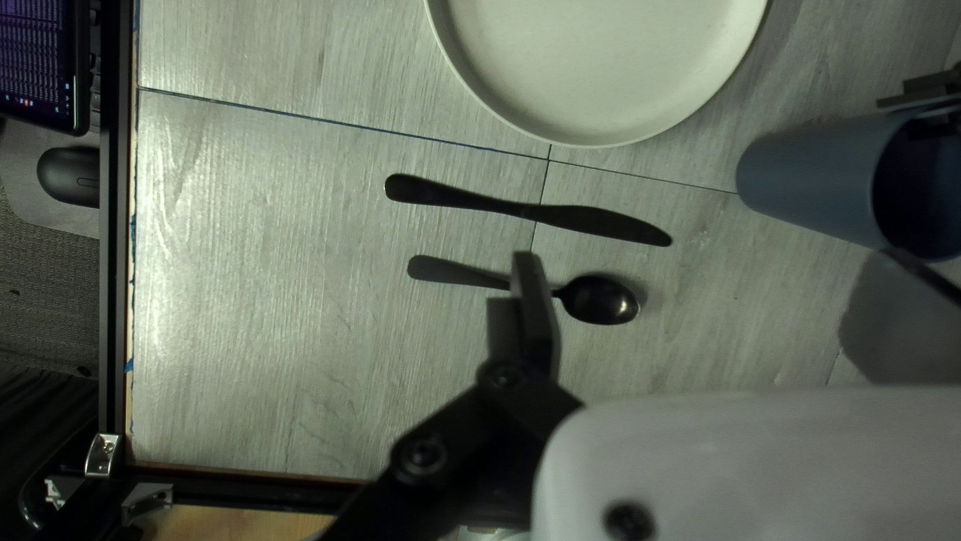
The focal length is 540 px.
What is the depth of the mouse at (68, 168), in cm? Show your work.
Physical span ≈ 8.7 cm
Opposite edges: (68, 147), (68, 203)
Span in pixels = 203 - 147 = 56 px
Distance from the camera = focal length × physical span / span in pixels = 540 × 8.7 / 56 = 83.9 cm
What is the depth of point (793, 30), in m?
0.42
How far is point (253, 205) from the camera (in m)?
0.41
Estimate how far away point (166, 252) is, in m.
0.41
